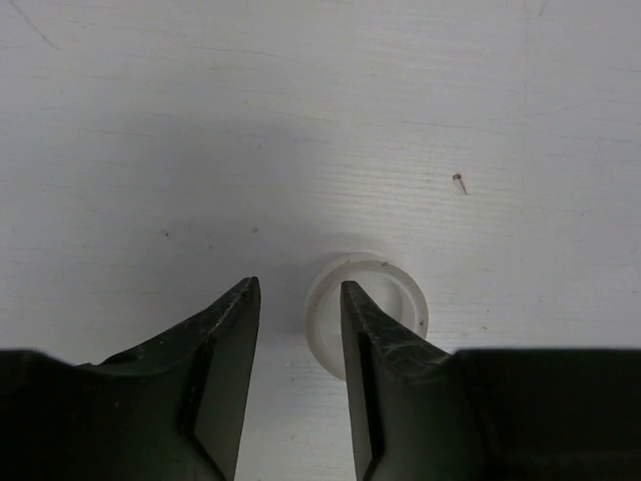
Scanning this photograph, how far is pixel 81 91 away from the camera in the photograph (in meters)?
0.156

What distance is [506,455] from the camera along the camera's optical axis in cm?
3.0

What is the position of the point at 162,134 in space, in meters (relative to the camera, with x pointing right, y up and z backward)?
(-0.061, 0.045, -0.160)

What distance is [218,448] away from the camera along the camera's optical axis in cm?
8.9

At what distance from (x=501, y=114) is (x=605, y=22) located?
0.181 ft

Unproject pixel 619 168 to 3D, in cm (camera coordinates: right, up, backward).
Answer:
(13.2, 3.3, -16.8)

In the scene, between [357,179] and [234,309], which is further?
[357,179]

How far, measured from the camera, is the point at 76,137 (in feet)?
0.520

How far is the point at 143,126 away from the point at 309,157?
0.226 feet

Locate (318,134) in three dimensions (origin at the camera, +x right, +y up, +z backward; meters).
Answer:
(0.002, 0.045, -0.162)

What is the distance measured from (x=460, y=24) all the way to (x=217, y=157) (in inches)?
4.42

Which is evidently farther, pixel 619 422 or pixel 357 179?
pixel 357 179

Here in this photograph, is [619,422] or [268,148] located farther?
[268,148]

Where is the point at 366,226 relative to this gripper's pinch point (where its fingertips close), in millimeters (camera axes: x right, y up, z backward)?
(28, 24, -18)

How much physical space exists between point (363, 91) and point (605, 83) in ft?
0.335

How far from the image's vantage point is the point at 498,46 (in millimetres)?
159

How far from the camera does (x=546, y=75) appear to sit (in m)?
0.162

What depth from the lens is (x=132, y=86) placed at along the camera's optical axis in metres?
0.157

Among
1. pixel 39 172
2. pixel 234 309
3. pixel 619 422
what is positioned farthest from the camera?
pixel 39 172

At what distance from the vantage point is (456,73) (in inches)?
6.31

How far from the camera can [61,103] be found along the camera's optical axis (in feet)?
0.514

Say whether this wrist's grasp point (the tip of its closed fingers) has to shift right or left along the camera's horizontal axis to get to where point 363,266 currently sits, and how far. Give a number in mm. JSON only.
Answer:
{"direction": "right", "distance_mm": 25}

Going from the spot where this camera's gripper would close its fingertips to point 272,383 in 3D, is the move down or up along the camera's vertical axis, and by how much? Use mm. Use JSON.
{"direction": "down", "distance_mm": 46}

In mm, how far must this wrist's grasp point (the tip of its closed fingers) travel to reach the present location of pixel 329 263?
25

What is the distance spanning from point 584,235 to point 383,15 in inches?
5.04

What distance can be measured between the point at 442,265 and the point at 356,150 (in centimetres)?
6.2

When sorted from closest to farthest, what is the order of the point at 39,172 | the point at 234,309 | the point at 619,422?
the point at 619,422 < the point at 234,309 < the point at 39,172
